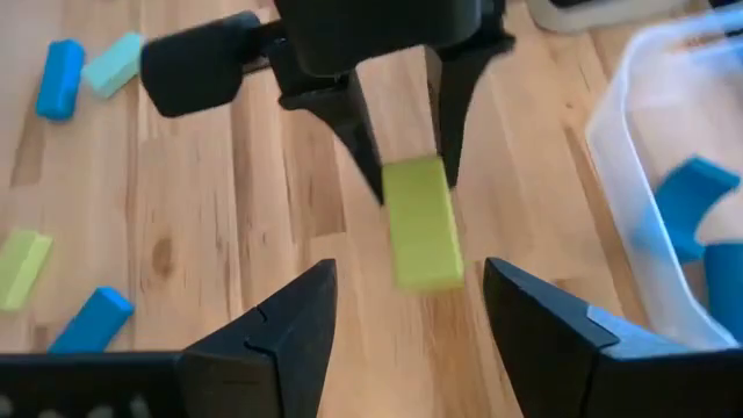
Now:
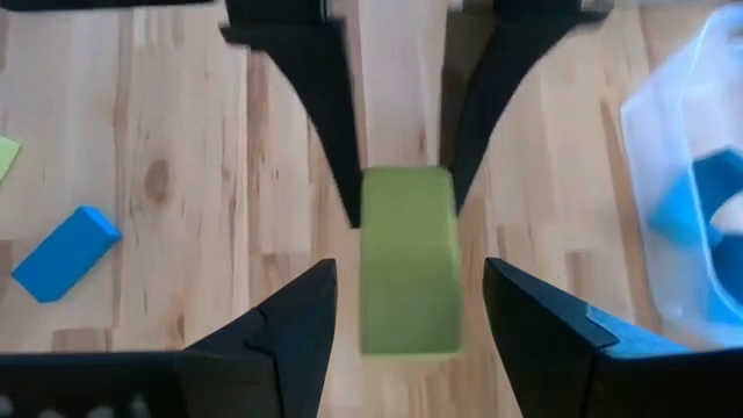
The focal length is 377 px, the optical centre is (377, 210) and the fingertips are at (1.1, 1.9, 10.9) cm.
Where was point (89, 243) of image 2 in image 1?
[107, 318]
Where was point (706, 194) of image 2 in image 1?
[682, 206]
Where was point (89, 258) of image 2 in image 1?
[107, 332]
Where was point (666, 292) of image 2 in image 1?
[658, 309]
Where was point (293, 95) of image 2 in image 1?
[275, 164]
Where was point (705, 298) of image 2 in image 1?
[688, 315]
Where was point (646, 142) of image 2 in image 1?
[610, 161]
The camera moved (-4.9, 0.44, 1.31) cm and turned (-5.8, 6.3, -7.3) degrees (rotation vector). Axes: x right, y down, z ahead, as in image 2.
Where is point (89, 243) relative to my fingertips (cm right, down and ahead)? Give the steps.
In image 1: (107, 318)
Lens distortion: small
Without the rotation = (107, 318) rotated by (5.8, -6.3, 7.3) degrees = (35, 246)
Shift in x = 35 − 89 = -54 px
Pixels from centre = 35 − 377 = -342 px
Depth = (focal length × move right − pixels from centre × move ahead) ÷ shift = (377 × (-4.9) − (-342) × 1.31) ÷ (-54) = (-1847.3 − (-448.02)) ÷ (-54) = -1399.28 ÷ (-54) = 25.9 cm
Right of the camera ≈ -20.0 cm
Down from the camera ≈ 2.3 cm
From the fingertips = (right, down, depth) − fingertips = (-20.0, 2.3, 25.9) − (1.1, 1.9, 10.9) = (-21.1, 0.4, 15.0) cm
If I closed now, would that point be between the fingertips? no
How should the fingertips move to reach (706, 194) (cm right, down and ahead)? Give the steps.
In image 1: (682, 206)
Lens distortion: small
Without the rotation = (682, 206) rotated by (5.8, -6.3, 7.3) degrees = (620, 203)
Shift in x = 620 − 706 = -86 px
Pixels from centre = 620 − 377 = 243 px
Depth = (focal length × move right − pixels from centre × move ahead) ÷ shift = (377 × (-4.9) − 243 × 1.31) ÷ (-86) = (-1847.3 − 318.33) ÷ (-86) = -2165.63 ÷ (-86) = 25.2 cm
Right of the camera ≈ 22.2 cm
Down from the camera ≈ -1.1 cm
From the fingertips = (right, down, depth) − fingertips = (22.2, -1.1, 25.2) − (1.1, 1.9, 10.9) = (21.1, -3.0, 14.3) cm
If I closed now, would that point be between the fingertips? no
